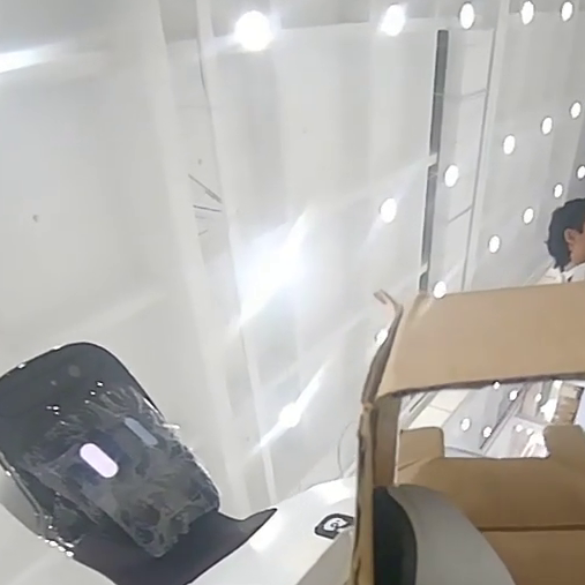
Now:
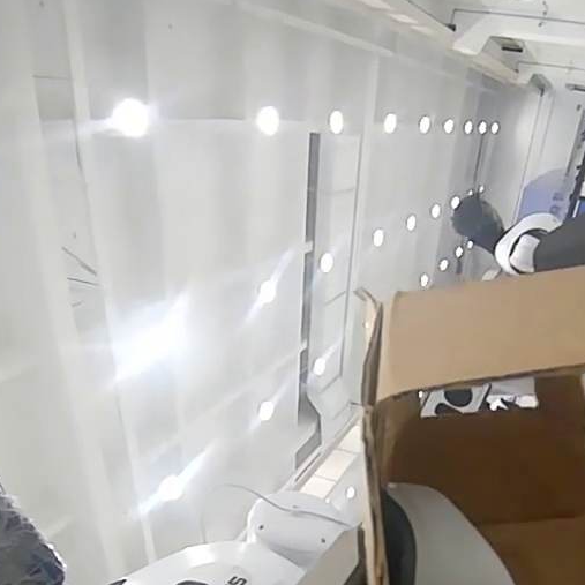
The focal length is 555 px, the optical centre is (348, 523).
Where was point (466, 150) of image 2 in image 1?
out of view
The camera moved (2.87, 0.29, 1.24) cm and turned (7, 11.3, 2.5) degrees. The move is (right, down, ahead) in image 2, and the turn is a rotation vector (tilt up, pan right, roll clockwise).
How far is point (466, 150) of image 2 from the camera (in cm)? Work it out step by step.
Match in image 1: out of view, so can't triangulate
Estimated depth ~ 686.7 cm
